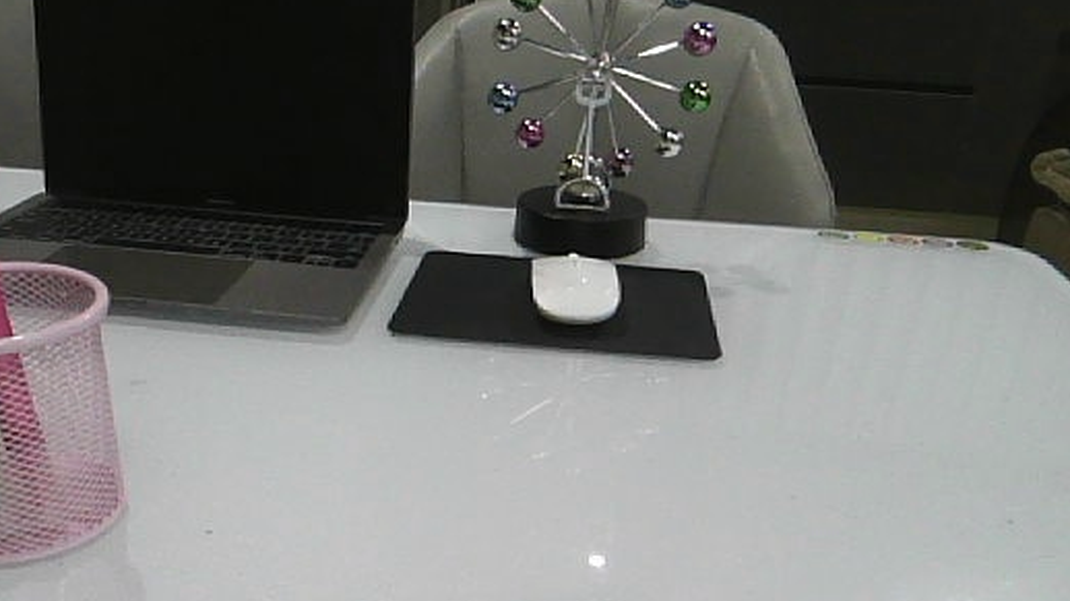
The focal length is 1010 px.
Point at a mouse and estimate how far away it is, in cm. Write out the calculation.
Position in the image: (575, 286)
Edge pixels: (531, 290), (620, 290)
Apparent span = 620 − 531 = 89 px
Real span ≈ 5.8 cm
Distance from the camera = focal length × real span ÷ apparent span = 1010 × 5.8 ÷ 89 = 65.8 cm
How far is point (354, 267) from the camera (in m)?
0.715
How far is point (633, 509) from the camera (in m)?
0.468
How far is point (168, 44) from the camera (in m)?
0.790
